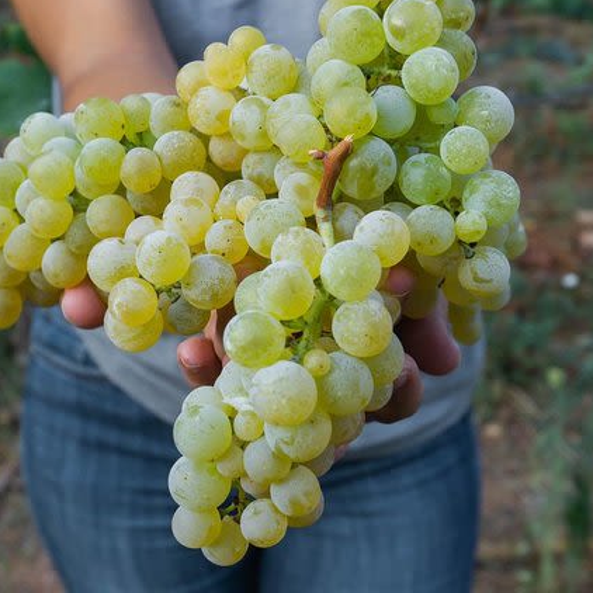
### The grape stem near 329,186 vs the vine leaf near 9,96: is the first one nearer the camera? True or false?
true

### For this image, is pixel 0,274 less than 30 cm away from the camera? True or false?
false

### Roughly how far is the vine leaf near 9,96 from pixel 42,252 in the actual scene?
39.3 cm

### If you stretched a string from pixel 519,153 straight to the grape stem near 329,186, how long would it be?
126.3 cm

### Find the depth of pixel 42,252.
43.0 cm

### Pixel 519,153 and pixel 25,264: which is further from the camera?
pixel 519,153

